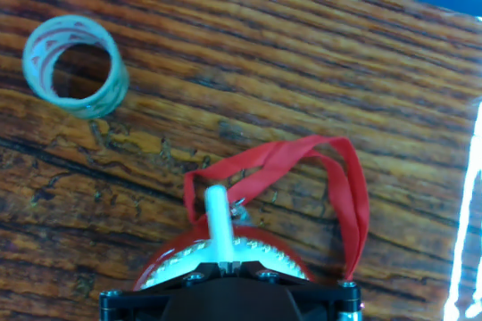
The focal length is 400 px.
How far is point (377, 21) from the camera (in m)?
0.477
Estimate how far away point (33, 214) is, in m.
0.426
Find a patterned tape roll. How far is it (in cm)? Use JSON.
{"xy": [70, 30], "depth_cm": 40.7}
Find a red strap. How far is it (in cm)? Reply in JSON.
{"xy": [276, 155], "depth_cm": 44.1}
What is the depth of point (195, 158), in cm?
44.6
